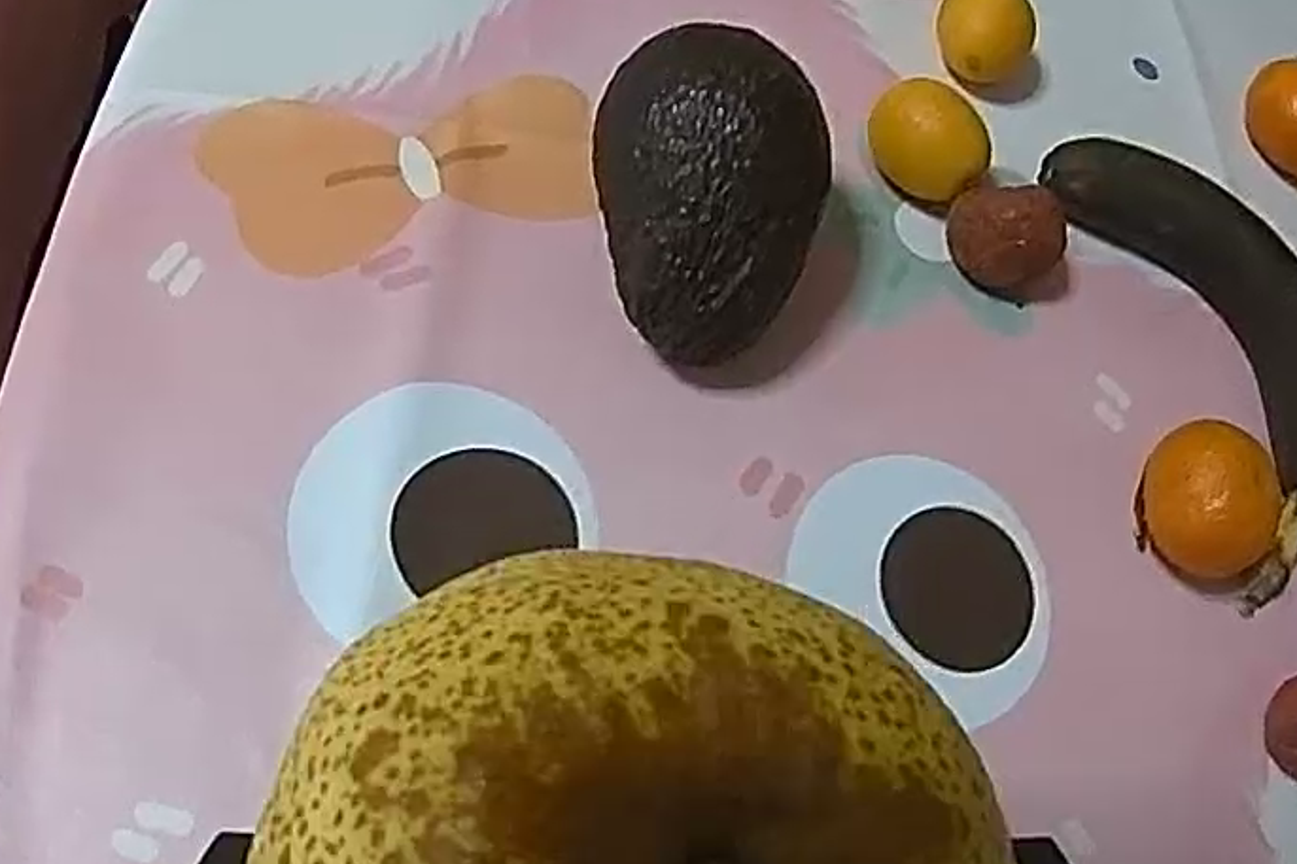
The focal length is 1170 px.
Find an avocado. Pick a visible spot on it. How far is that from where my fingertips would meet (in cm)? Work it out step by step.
Where the fingertips would meet: at (615, 861), depth ~ 13.1 cm
Avocado: at (715, 165), depth ~ 24.3 cm
Forward = object depth - fingertip depth = 24.3 - 13.1 = 11.2 cm
Right of the fingertips ~ 2.2 cm
Down from the fingertips ~ -12.0 cm
Total distance = sqrt(forward**2 + right**2 + down**2) = sqrt(11.2**2 + 2.2**2 + (-12.0)**2) = 16.6 cm
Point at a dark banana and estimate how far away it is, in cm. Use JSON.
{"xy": [1135, 199], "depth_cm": 30.5}
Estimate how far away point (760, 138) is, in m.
0.245
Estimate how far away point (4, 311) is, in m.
0.533
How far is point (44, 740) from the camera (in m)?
0.224
